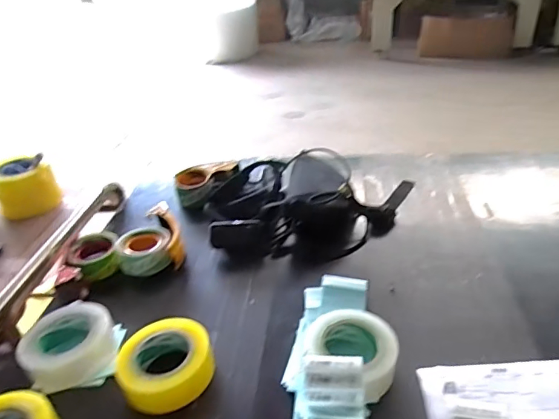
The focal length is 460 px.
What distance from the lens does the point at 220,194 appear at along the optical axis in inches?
37.56

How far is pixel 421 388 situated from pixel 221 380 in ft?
0.877

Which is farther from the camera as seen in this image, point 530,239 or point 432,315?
point 530,239

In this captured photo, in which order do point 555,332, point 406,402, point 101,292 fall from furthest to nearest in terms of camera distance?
point 101,292 > point 555,332 > point 406,402

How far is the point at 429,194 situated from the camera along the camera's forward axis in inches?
37.08

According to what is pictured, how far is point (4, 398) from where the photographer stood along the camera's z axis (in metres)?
0.555

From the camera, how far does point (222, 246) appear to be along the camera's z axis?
82.6cm

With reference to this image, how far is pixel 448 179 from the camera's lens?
0.988 metres

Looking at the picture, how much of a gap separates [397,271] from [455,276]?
97 millimetres

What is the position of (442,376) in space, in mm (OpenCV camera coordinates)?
(217, 223, 592)

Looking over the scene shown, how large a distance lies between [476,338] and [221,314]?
389 mm

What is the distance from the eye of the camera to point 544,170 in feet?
3.222

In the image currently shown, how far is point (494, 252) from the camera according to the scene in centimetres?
79.1

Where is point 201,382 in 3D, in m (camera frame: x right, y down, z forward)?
(-0.102, 0.228, 0.611)

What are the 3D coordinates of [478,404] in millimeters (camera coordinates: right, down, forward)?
(251, 246, 558)

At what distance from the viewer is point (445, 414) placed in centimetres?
54.6

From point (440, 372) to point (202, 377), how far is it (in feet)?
1.038

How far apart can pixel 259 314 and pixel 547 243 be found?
0.527 m

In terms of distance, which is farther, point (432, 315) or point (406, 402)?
point (432, 315)

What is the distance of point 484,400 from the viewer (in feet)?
1.842

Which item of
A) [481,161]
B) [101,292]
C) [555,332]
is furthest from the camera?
[481,161]

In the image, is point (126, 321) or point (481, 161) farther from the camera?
point (481, 161)

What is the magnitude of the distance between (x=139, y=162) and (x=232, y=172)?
239 mm
